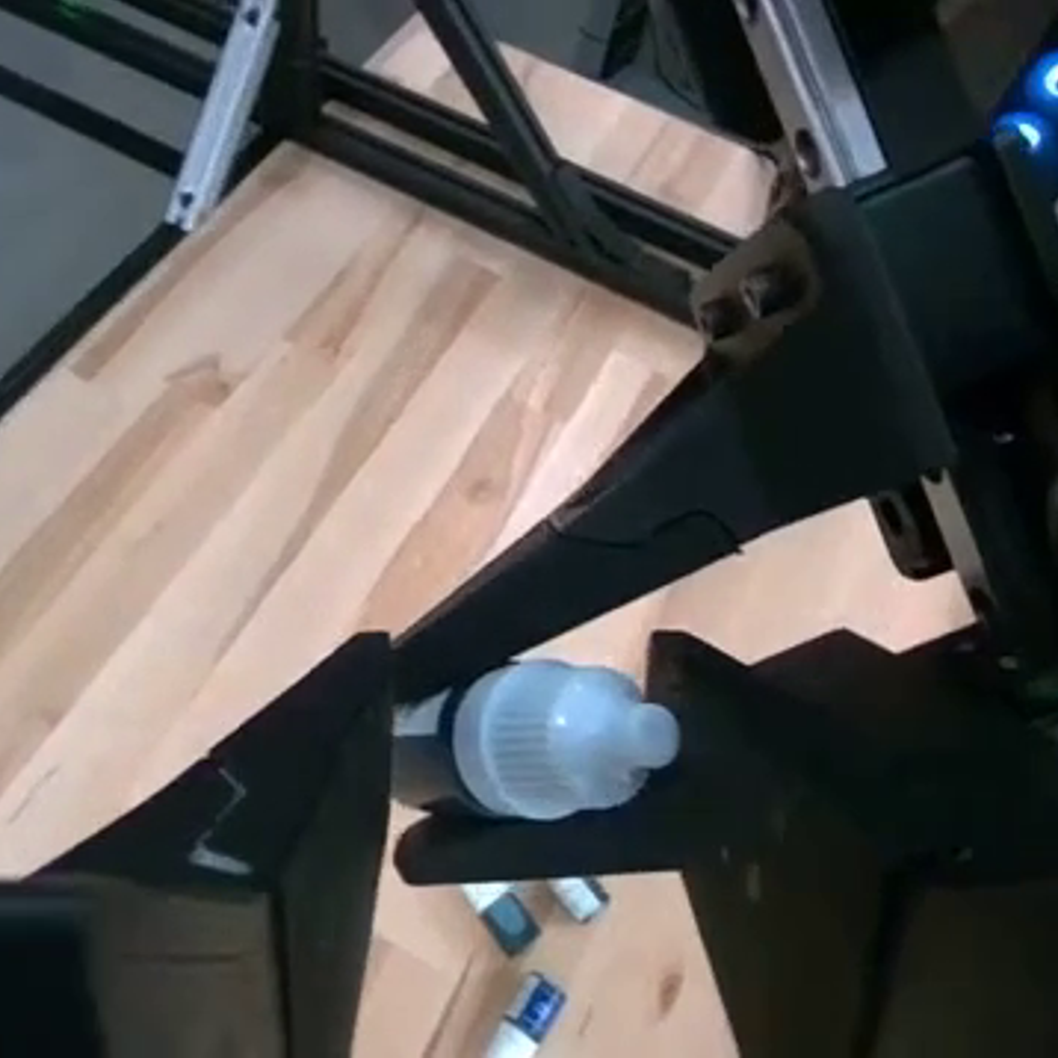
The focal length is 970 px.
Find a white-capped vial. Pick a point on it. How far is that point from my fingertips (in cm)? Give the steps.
Where the fingertips would meet: pixel (539, 684), depth ≈ 10.9 cm
White-capped vial: pixel (524, 743), depth ≈ 10.5 cm
Ahead = object depth − fingertip depth = 10.5 − 10.9 = -0.4 cm
Right of the fingertips ≈ -0.2 cm
Down from the fingertips ≈ 0.6 cm
Total distance = √(ahead² + right² + down²) = √((-0.4)² + (-0.2)² + 0.6²) = 0.7 cm
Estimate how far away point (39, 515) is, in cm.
51.1
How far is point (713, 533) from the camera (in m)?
0.108
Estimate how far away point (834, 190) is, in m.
0.097
